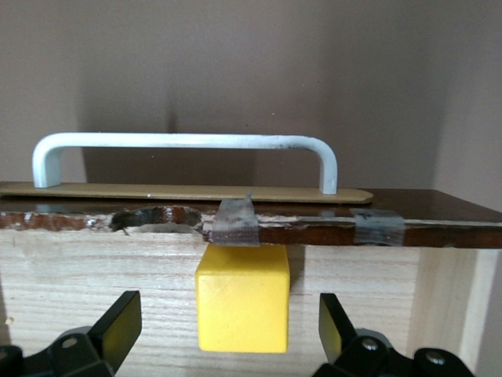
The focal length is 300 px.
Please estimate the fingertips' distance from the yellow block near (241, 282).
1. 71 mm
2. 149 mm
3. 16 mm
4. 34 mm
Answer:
3.
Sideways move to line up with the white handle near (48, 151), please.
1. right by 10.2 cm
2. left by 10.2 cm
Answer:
2.
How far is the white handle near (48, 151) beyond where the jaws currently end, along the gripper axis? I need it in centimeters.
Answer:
1.2 cm.
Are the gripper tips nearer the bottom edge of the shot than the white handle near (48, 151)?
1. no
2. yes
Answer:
2.
